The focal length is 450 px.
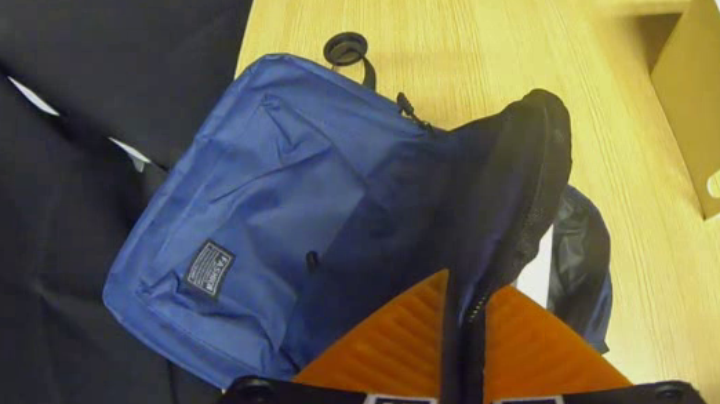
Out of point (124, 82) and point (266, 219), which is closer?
point (266, 219)

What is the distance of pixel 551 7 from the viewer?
0.482 meters

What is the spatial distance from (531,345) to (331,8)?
555 millimetres

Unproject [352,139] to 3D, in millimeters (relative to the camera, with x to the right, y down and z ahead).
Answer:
(-7, -58, 362)

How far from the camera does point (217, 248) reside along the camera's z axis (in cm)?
33.1

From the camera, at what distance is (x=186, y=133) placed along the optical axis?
0.812 metres

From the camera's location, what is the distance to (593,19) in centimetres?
46.5

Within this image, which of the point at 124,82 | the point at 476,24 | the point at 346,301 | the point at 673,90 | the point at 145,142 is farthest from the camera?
the point at 145,142

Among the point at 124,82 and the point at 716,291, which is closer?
the point at 716,291

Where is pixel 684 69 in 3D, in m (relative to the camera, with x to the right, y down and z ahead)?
(0.337, -0.140, 0.349)

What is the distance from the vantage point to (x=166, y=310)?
31.2 cm

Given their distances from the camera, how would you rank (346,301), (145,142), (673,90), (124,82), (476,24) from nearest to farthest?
(346,301), (673,90), (476,24), (124,82), (145,142)

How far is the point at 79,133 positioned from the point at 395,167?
1.824ft

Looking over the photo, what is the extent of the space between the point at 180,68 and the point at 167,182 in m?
0.398

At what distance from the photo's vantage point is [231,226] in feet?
1.105

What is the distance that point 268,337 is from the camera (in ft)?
1.048

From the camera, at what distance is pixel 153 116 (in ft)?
2.370

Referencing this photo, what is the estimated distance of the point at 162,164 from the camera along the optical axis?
873mm

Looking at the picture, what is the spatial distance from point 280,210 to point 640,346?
36.4 cm

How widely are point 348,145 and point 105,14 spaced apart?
418 mm

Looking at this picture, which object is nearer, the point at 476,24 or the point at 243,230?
the point at 243,230

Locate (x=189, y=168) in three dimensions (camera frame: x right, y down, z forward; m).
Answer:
(-0.140, -0.023, 0.345)

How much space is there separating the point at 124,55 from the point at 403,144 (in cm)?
47.5
